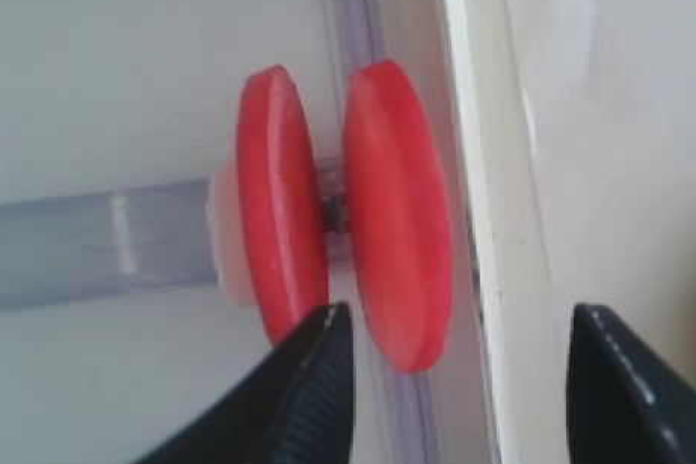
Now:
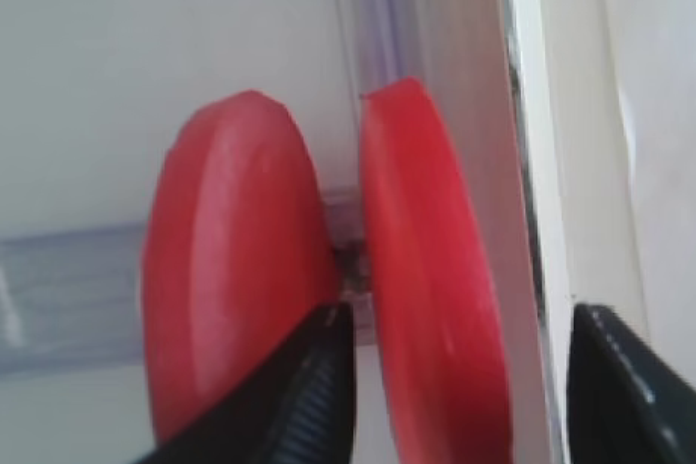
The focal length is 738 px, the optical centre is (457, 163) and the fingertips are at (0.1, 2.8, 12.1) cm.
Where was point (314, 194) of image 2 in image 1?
[311, 160]
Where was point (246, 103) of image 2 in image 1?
[279, 74]
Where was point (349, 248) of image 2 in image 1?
[332, 200]
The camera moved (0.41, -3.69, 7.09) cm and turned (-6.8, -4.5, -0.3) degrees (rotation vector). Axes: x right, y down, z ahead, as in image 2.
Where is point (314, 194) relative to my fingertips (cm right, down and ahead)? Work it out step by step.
Match in image 1: (311, 160)
Lens distortion: small
With the camera's turn undone = (311, 160) rotated by (6.8, 4.5, 0.3) degrees = (370, 72)
Shift in y = 72 − 194 = -122 px
Pixels from centre = 72 − 163 = -91 px
Depth = (focal length × move down − pixels from centre × move ahead) / shift = (738 × (-3.69) − (-91) × 7.09) / (-122) = (-2723.22 − (-645.19)) / (-122) = -2078.03 / (-122) = 17.0 cm
Right of the camera = (x − centre x) × depth / focal length = (314 − 457) × 17.0 / 738 = -3.3 cm
Down from the camera = (y − centre y) × depth / focal length = (194 − 163) × 17.0 / 738 = 0.7 cm
From the fingertips = (right, down, depth) − fingertips = (-3.3, 0.7, 17.0) − (0.1, 2.8, 12.1) = (-3.4, -2.1, 4.9) cm
Between the fingers? no
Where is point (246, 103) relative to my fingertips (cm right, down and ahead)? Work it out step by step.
Match in image 1: (279, 74)
Lens distortion: small
With the camera's turn undone = (279, 74) rotated by (6.8, 4.5, 0.3) degrees = (337, -15)
Shift in y = -15 − 103 = -118 px
Pixels from centre = -15 − 163 = -178 px
Depth = (focal length × move down − pixels from centre × move ahead) / shift = (738 × (-3.69) − (-178) × 7.09) / (-118) = (-2723.22 − (-1262.02)) / (-118) = -1461.2 / (-118) = 12.4 cm
Right of the camera = (x − centre x) × depth / focal length = (246 − 457) × 12.4 / 738 = -3.5 cm
Down from the camera = (y − centre y) × depth / focal length = (103 − 163) × 12.4 / 738 = -1.0 cm
From the fingertips = (right, down, depth) − fingertips = (-3.5, -1.0, 12.4) − (0.1, 2.8, 12.1) = (-3.6, -3.8, 0.3) cm
Between the fingers? no
